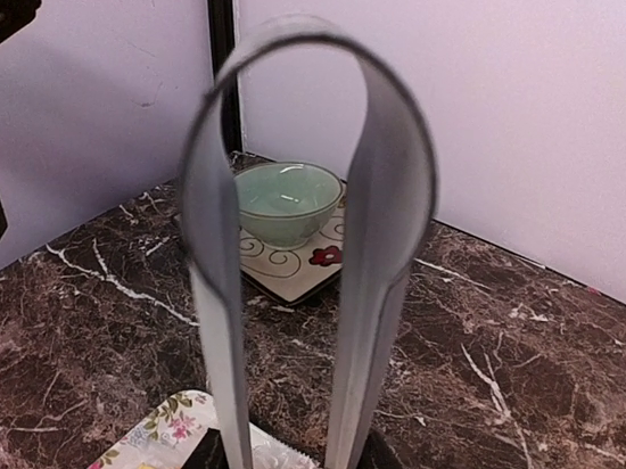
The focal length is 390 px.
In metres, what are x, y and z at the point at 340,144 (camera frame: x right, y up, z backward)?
(0.041, 0.130, -0.552)

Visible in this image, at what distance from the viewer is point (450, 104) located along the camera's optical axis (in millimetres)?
426

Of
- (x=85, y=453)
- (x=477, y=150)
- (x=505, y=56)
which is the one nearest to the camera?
(x=85, y=453)

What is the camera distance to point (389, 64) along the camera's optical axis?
44.7 centimetres

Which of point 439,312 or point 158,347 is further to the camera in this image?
point 439,312

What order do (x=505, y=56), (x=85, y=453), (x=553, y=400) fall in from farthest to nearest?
(x=505, y=56) > (x=553, y=400) > (x=85, y=453)

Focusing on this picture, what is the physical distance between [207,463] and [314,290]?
0.268 m

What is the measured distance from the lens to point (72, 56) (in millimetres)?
409

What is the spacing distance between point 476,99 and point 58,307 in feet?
1.651

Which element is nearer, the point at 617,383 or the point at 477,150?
the point at 617,383

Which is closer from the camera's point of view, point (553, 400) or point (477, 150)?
point (553, 400)

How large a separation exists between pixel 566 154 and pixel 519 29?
14.2cm

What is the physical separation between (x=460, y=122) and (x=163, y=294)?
0.379 meters

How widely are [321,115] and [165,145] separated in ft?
0.830

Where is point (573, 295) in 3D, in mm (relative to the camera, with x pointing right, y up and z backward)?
(286, -63, -360)

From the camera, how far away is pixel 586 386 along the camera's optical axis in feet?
0.870

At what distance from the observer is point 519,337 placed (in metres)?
0.316

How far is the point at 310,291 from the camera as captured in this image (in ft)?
1.110

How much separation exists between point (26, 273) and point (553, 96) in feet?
2.042

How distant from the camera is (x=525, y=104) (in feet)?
1.209

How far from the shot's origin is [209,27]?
0.564 metres

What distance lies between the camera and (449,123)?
0.437 meters

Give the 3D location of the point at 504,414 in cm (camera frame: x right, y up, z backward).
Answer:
(14.9, -13.6, -25.2)
